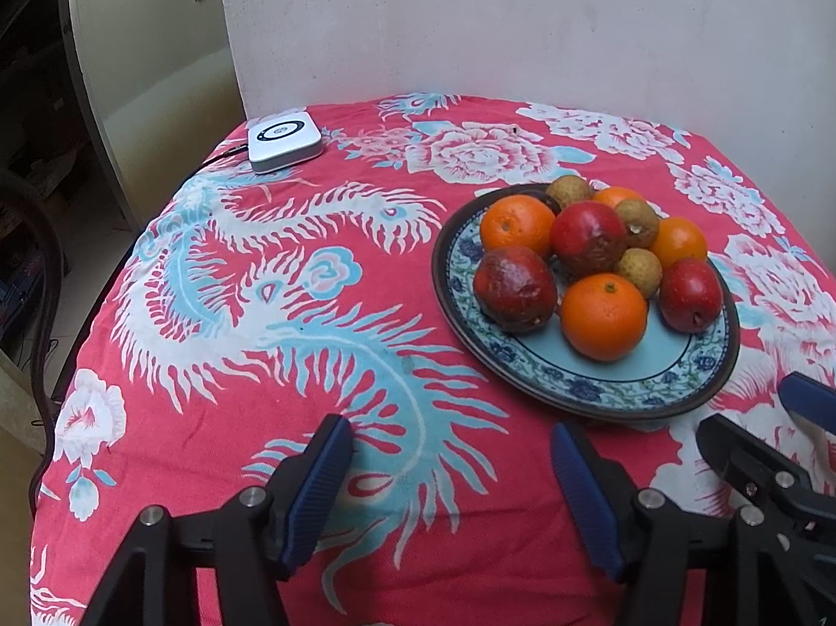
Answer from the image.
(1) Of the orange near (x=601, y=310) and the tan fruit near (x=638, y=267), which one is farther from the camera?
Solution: The tan fruit
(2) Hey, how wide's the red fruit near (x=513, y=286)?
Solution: 1.1 inches
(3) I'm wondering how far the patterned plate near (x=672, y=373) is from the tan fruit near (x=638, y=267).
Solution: 1.9 inches
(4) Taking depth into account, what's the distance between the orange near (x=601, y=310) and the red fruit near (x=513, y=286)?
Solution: 1.3 inches
